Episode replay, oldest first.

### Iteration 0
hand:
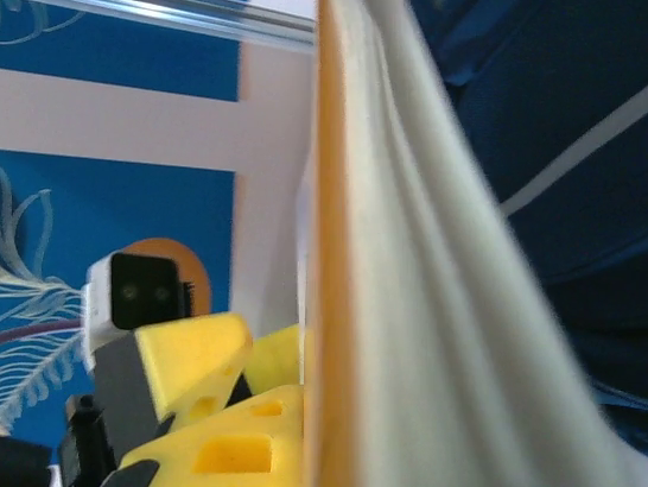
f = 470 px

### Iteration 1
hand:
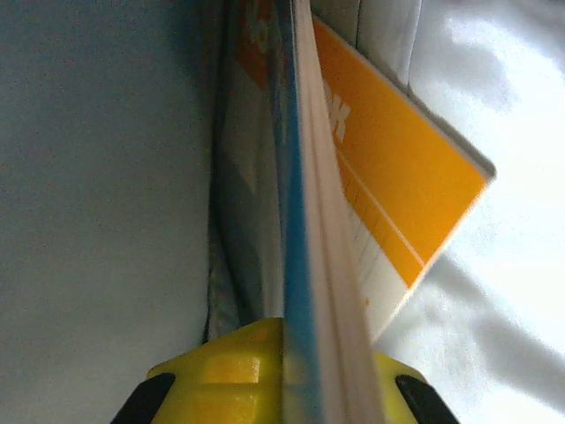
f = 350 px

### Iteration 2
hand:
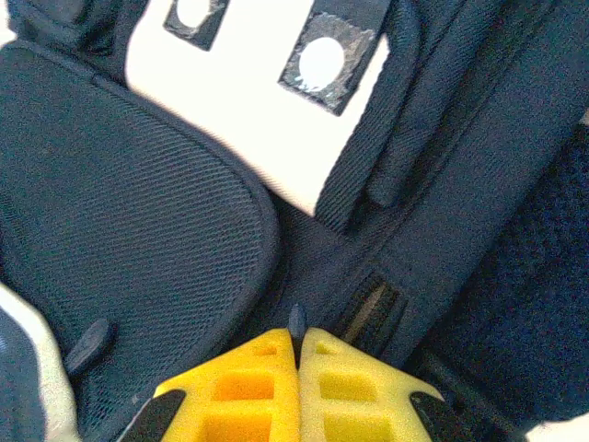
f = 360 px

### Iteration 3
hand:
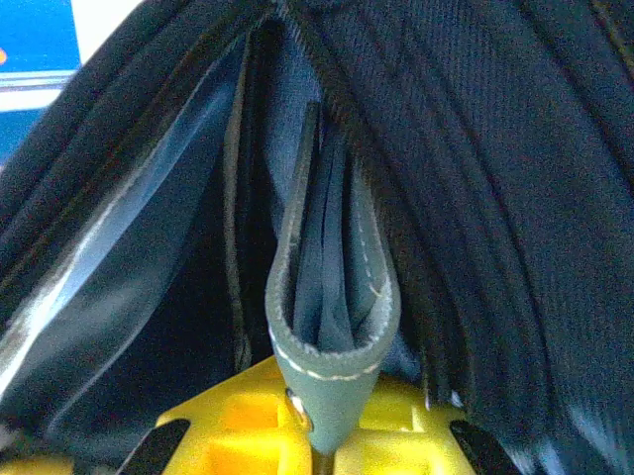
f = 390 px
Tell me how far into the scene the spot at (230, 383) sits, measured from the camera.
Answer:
Depth: 7.6 cm.
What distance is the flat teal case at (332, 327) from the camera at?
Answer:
6.7 cm, roughly.
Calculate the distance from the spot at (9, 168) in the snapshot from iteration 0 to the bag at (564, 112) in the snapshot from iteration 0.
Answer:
Straight line: 62.9 cm.
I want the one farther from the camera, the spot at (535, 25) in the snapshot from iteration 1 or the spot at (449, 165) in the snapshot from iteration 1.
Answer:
Looks like the spot at (449, 165) in the snapshot from iteration 1.
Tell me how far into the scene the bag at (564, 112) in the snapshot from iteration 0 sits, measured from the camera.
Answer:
It's 25.2 cm away.
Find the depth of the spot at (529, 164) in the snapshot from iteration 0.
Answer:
Around 27.5 cm.
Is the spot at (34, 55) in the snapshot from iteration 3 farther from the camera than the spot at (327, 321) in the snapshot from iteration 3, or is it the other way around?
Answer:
The spot at (34, 55) in the snapshot from iteration 3 is the more distant one.
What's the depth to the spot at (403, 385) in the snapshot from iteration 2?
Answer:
It's 6.5 cm away.
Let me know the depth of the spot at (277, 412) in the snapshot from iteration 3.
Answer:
I'd say 6.9 cm.
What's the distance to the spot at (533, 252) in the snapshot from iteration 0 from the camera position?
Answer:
27.1 cm.
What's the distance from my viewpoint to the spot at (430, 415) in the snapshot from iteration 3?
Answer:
That's 6.6 cm.
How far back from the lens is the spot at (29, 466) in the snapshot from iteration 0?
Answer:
Roughly 21.6 cm from the viewpoint.
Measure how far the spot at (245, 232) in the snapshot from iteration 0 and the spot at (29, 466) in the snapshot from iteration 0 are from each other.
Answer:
That's roughly 49.6 cm.
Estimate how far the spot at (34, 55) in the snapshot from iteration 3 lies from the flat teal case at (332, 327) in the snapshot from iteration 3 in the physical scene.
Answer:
Approximately 76.7 cm.
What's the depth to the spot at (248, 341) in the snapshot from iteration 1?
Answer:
I'd say 7.7 cm.
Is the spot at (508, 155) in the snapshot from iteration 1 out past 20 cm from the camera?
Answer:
nope
